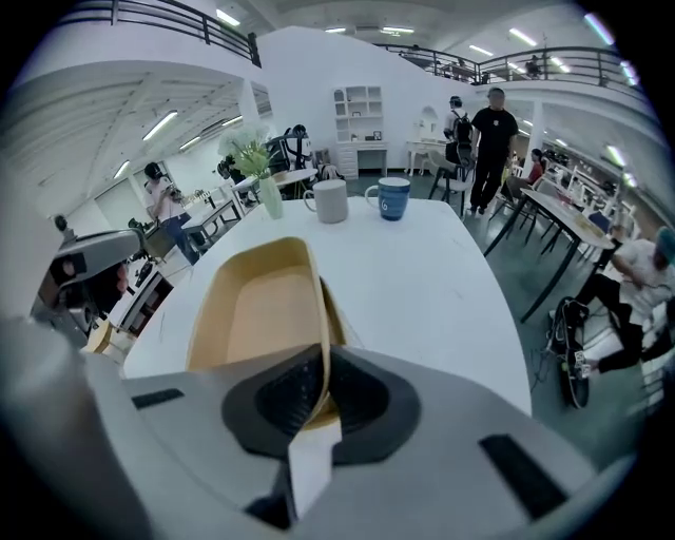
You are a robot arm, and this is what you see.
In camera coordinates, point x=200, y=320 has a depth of 132 millimeters.
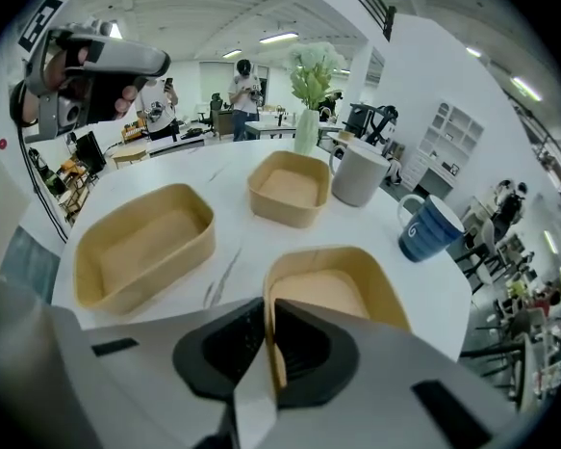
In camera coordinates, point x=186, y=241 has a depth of 156 millimeters.
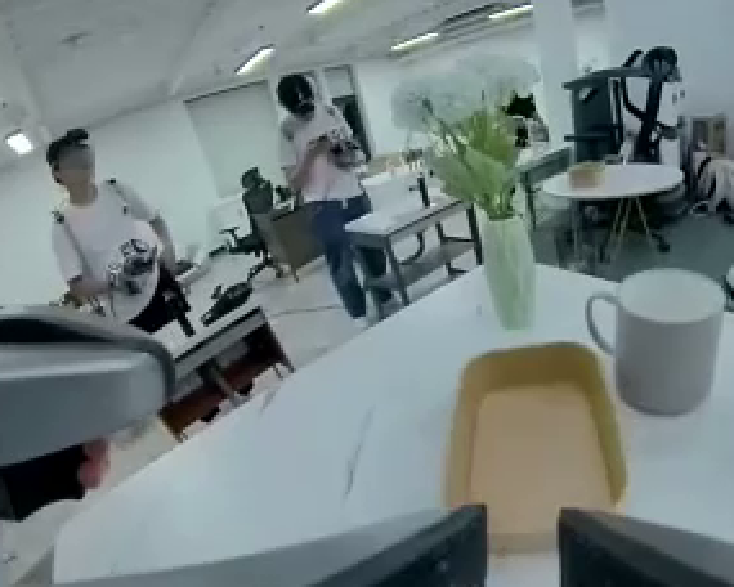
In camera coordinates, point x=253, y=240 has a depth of 4469 millimeters.
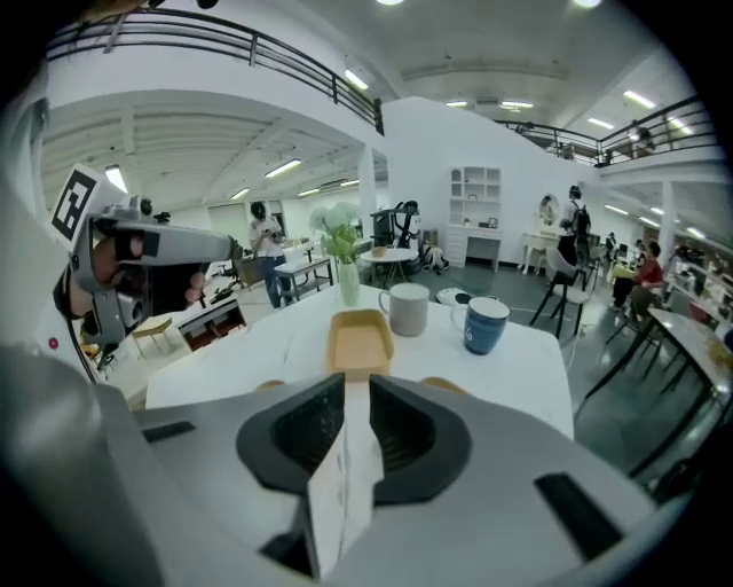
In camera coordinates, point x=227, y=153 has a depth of 1992 millimeters.
